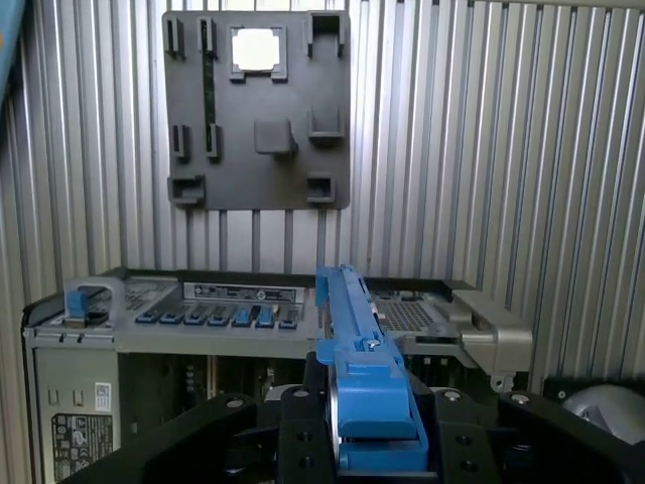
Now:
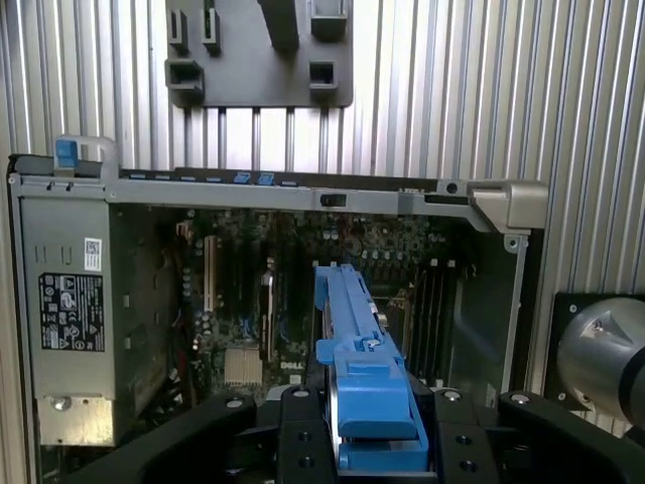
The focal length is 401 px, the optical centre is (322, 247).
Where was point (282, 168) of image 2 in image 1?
[281, 267]
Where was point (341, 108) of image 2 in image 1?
[338, 209]
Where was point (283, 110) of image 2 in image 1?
[282, 211]
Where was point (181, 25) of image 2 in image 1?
[183, 139]
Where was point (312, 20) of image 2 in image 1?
[310, 136]
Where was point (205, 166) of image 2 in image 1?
[207, 267]
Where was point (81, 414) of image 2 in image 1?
out of view
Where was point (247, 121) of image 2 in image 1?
[247, 220]
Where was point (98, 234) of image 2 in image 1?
[107, 379]
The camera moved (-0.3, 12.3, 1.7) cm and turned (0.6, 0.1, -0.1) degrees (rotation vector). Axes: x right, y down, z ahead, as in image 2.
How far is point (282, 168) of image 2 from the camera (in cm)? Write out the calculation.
Same point in image 1: (281, 267)
Lens distortion: small
Without the rotation = (281, 267) rotated by (-0.6, -0.1, 0.1) degrees = (280, 271)
Disparity in y = 271 − 168 = 103 px
Pixels from centre = 271 − 247 = 24 px
Depth = (focal length × move down − pixels from centre × move ahead) ÷ disparity = (401 × 12.3 − 24 × 1.7) ÷ 103 = (4932.3 − 40.8) ÷ 103 = 4891.5 ÷ 103 = 47.5 cm
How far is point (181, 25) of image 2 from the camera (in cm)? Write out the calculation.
Same point in image 1: (183, 139)
Lens distortion: small
Without the rotation = (183, 139) rotated by (-0.6, -0.1, 0.1) degrees = (183, 143)
Disparity in y = 143 − 25 = 118 px
Pixels from centre = 143 − 247 = -104 px
Depth = (focal length × move down − pixels from centre × move ahead) ÷ disparity = (401 × 12.3 − (-104) × 1.7) ÷ 118 = (4932.3 − (-176.8)) ÷ 118 = 5109.1 ÷ 118 = 43.3 cm
